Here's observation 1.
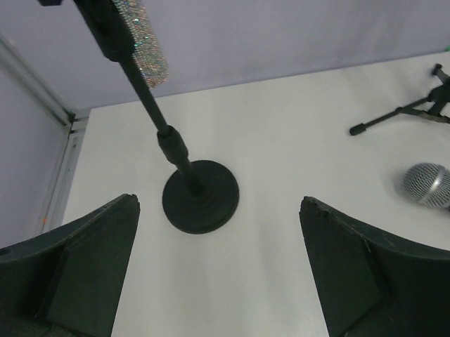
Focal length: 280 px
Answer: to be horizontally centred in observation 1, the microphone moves left.
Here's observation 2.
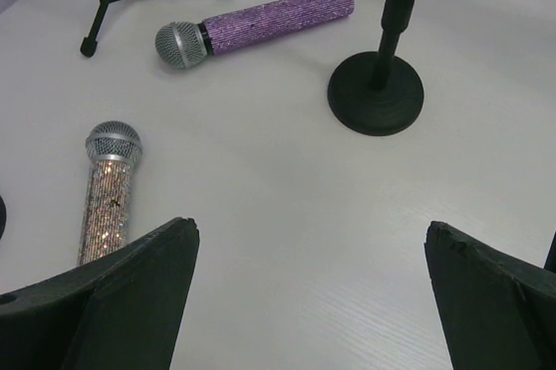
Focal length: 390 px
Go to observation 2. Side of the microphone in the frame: left.
